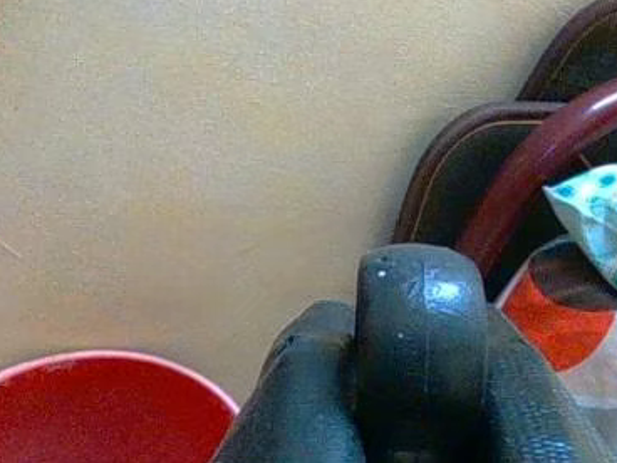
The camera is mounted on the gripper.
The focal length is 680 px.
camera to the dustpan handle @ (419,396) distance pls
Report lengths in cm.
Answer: 6.6 cm.
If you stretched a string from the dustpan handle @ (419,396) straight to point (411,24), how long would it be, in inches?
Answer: Around 24.4 in, point to point.
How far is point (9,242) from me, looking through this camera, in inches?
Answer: It's 24.6 in away.
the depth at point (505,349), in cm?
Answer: 7.4 cm from the camera.
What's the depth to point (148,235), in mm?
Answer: 669 mm.
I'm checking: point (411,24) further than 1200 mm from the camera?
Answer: no
